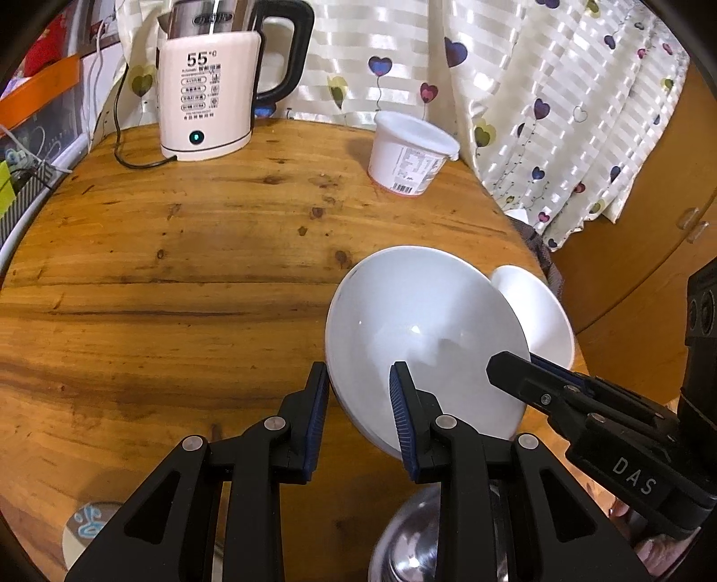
How far from the camera would you say pixel column 193, row 491 is? Answer in a sentence.
The range from the camera to pixel column 193, row 491 is 4.6 cm.
distance from pixel column 171, row 374 to pixel column 289, row 449? Answer in a sentence.
Taking depth into account, pixel column 171, row 374 and pixel column 289, row 449 are 14.0 cm apart.
depth from camera for pixel column 163, row 132
Answer in a sentence.
Pixel column 163, row 132 has a depth from the camera of 25.2 cm.
